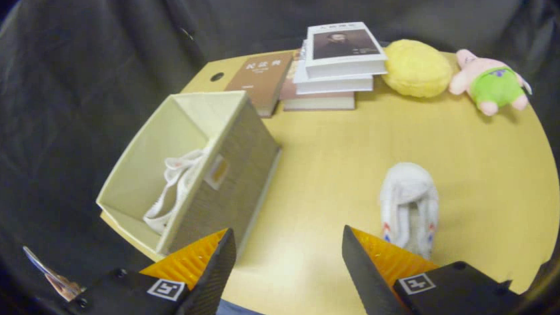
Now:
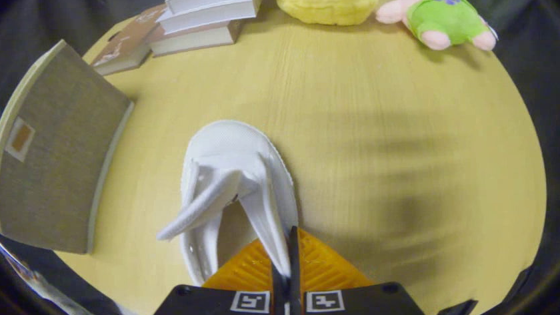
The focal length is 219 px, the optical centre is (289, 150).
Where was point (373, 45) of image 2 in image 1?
[448, 112]
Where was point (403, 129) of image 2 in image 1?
[469, 174]
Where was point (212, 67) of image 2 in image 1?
[344, 128]
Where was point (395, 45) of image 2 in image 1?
[462, 111]
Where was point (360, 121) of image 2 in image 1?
[446, 171]
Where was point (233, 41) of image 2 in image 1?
[354, 107]
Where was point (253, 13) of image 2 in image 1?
[370, 87]
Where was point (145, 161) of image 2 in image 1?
[302, 195]
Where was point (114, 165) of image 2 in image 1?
[268, 196]
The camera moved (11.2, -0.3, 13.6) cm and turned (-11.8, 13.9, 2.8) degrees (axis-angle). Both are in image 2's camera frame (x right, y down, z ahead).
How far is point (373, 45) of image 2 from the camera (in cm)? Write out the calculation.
Same point in image 1: (448, 112)
Lens distortion: too large to triangulate
Estimated depth: about 28.4 cm
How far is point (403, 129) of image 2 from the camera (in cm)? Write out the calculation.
Same point in image 1: (469, 174)
Lens distortion: too large to triangulate
Estimated depth: about 22.0 cm
